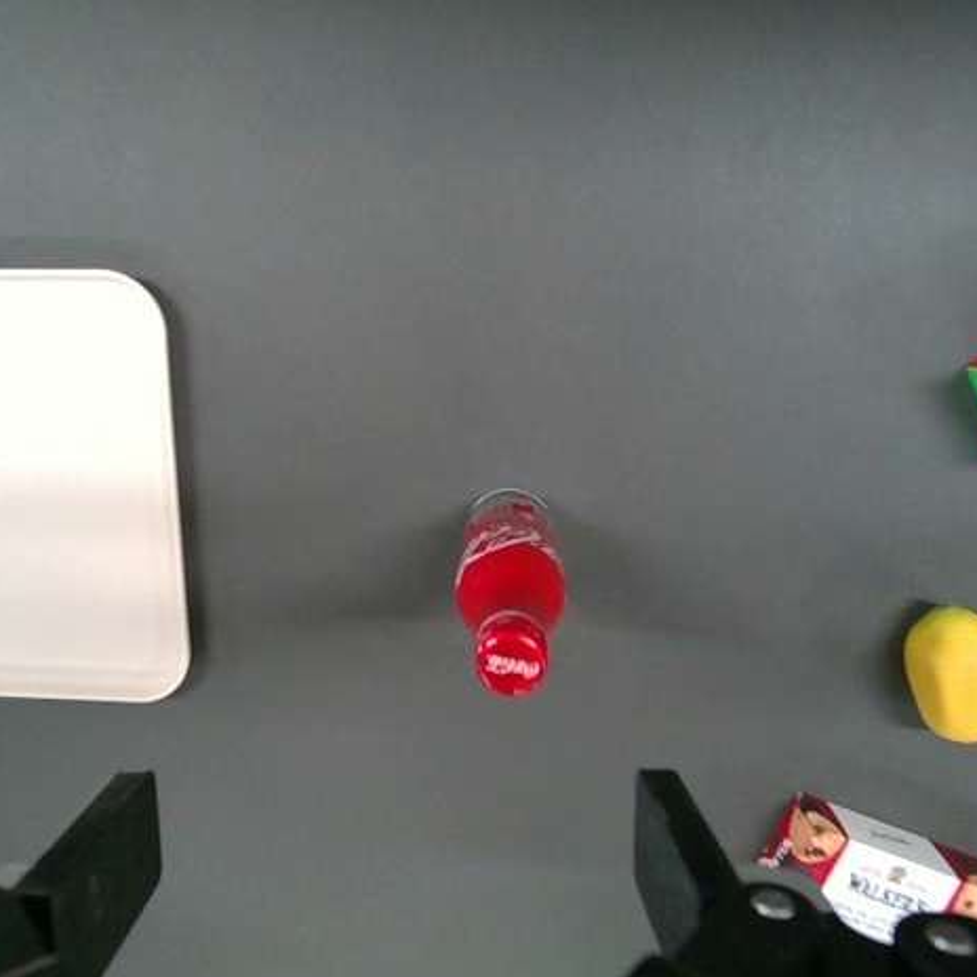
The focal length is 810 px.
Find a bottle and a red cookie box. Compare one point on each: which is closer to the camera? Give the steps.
Bottle: pixel (510, 577), depth ≈ 35.7 cm
Red cookie box: pixel (881, 872), depth ≈ 48.6 cm
Compare the depths: 35.7 < 48.6
Answer: bottle
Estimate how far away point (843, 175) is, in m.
0.433
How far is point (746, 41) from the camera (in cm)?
41.9
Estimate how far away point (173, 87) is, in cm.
43.9
